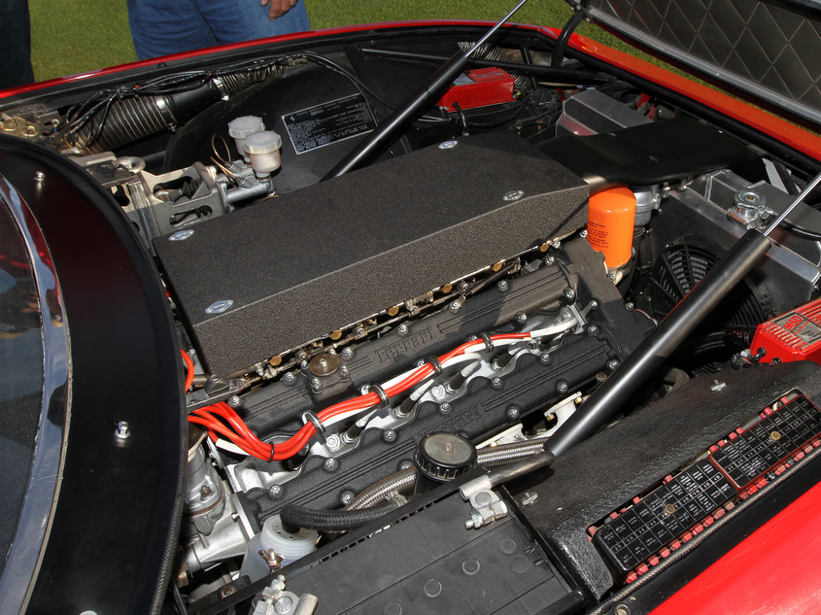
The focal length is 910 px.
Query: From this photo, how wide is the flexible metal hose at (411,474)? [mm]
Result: 22 mm
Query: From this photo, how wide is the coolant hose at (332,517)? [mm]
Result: 23 mm
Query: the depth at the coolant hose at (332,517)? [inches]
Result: 40.6 in
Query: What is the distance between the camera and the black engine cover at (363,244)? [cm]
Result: 122.5 cm
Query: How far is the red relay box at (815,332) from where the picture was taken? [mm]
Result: 1334 mm
